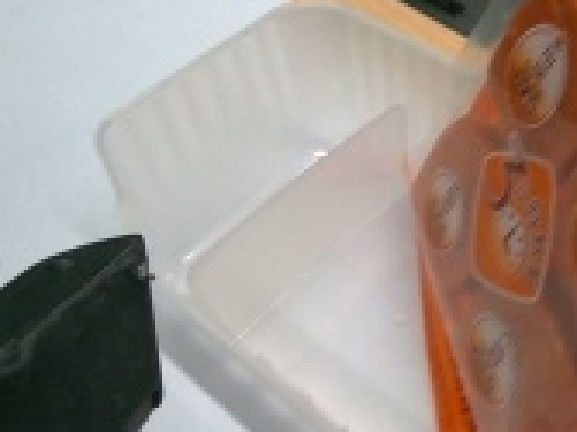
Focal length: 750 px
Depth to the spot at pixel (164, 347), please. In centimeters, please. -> approx. 36.3cm
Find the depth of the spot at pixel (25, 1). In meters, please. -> approx. 0.555m
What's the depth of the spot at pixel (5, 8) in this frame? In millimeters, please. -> approx. 552mm
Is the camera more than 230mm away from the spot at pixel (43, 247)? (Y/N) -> Y
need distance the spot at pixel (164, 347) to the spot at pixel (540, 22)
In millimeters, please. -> approx. 223mm
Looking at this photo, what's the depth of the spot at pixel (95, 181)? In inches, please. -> approx. 17.3in
